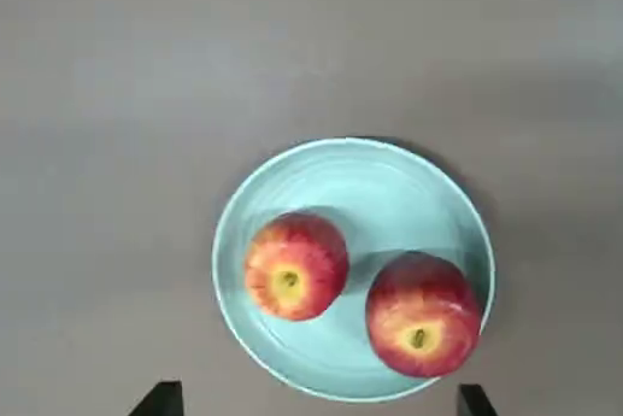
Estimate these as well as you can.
[INFO] the plate at (x=352, y=368) separation from fingertips (centimetres): 21.5
